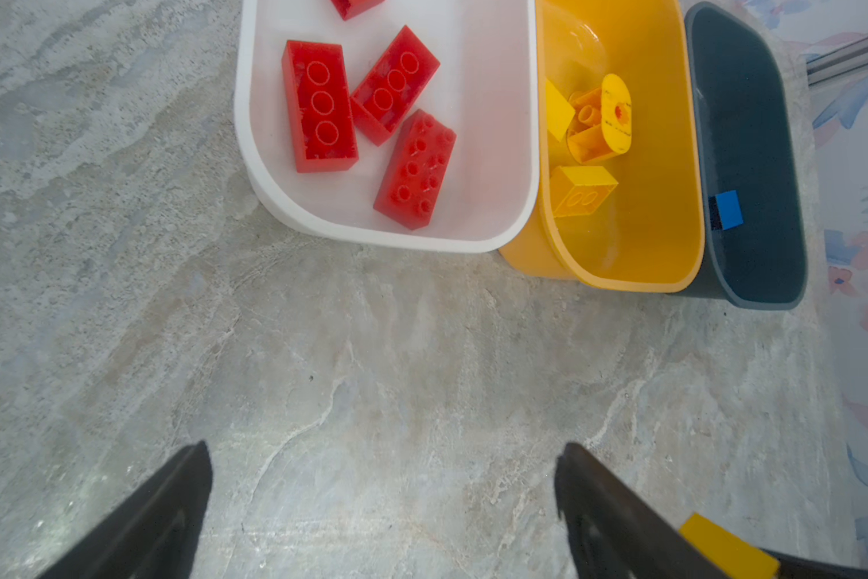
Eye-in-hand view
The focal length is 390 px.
**Question:** The yellow tub located at (x=607, y=3) left of the gripper? (Y/N)
**Answer:** N

**Question:** Would moving the gripper 50 centimeters in its pointing direction leave it still before the yellow tub located at (x=607, y=3)? (Y/N)
**Answer:** N

